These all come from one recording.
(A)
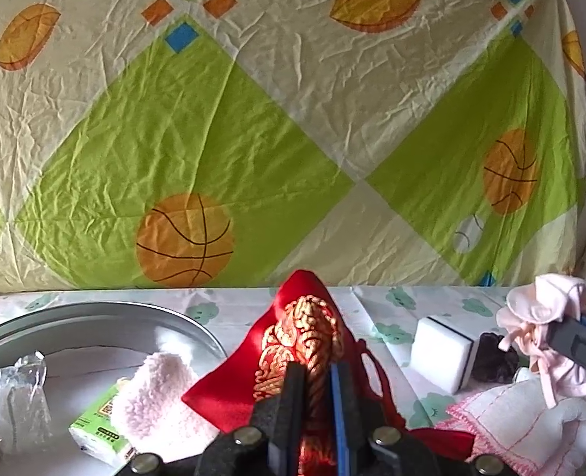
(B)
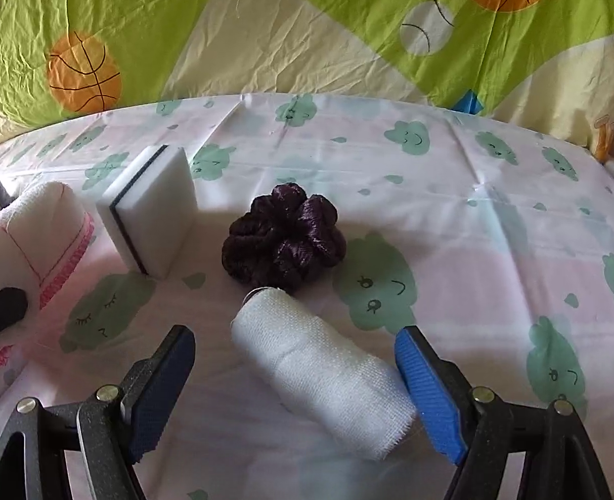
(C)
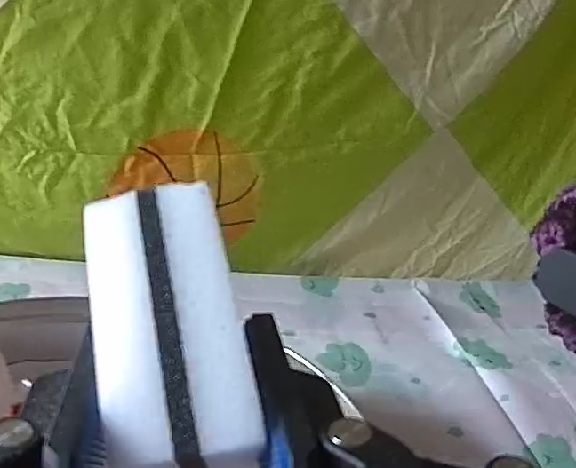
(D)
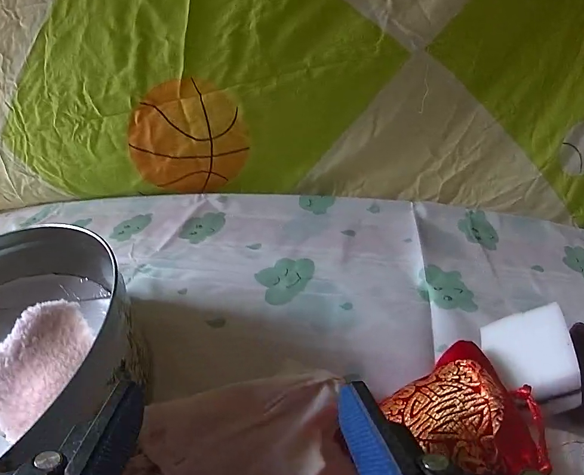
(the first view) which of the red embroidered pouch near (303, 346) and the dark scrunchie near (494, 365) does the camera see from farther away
dark scrunchie
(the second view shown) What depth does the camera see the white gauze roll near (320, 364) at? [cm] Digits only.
10.3
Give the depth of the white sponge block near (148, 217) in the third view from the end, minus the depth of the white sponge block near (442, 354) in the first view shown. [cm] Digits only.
-11.8
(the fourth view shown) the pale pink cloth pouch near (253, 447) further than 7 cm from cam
yes
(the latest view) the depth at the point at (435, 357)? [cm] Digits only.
20.4
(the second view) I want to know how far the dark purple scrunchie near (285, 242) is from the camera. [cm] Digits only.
14.8
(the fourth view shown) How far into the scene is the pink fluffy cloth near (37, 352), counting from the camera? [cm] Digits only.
13.5
